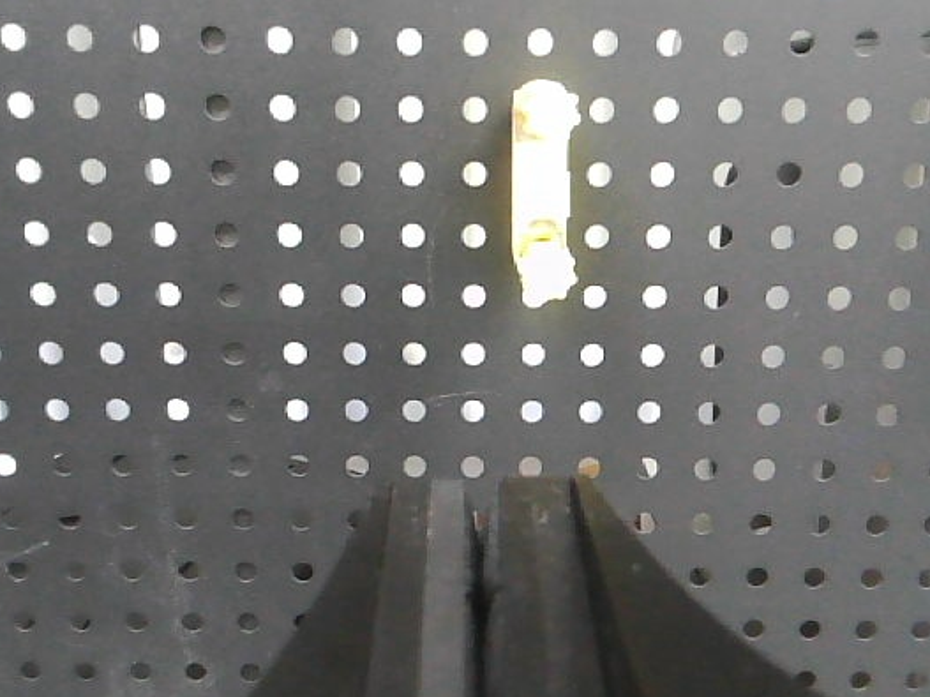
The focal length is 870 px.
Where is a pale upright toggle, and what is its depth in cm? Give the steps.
Position in the image: (542, 198)
Edge pixels: (542, 304), (546, 80)
Size in the image = √((546 - 542)² + (304 - 80)²) = 224 px
Actual size ≈ 5.4 cm
Distance from the camera = focal length · actual size / size in the image = 870 · 5.4 / 224 = 21.0 cm
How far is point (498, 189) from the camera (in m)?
0.225
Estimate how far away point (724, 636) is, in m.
0.078
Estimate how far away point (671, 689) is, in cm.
6.8
